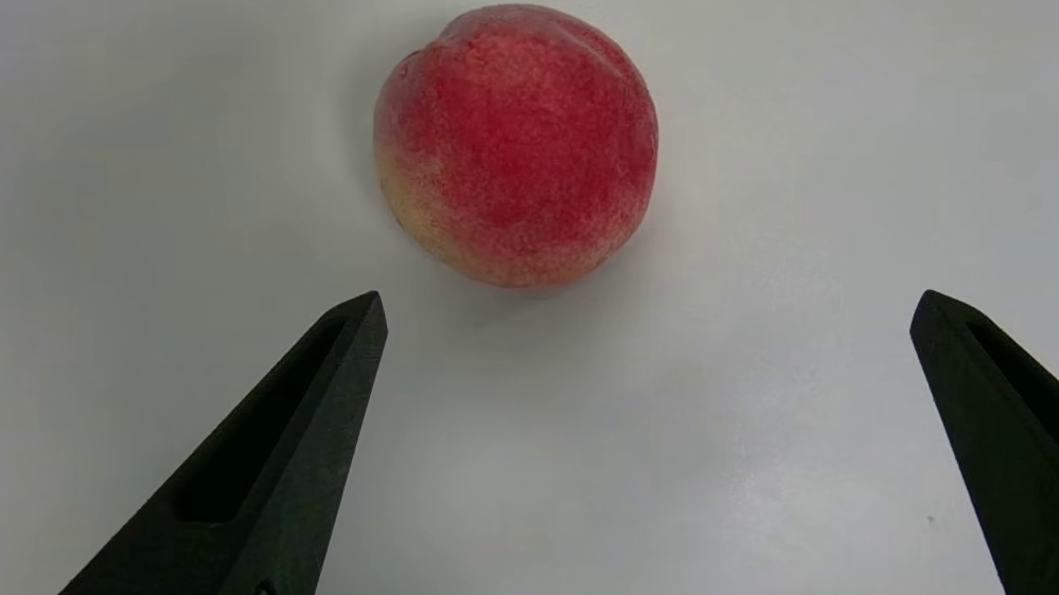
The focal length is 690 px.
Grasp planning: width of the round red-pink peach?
About 7.0 cm.
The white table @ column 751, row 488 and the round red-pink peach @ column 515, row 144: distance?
About 14.8 cm.
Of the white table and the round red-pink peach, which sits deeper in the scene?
The white table.
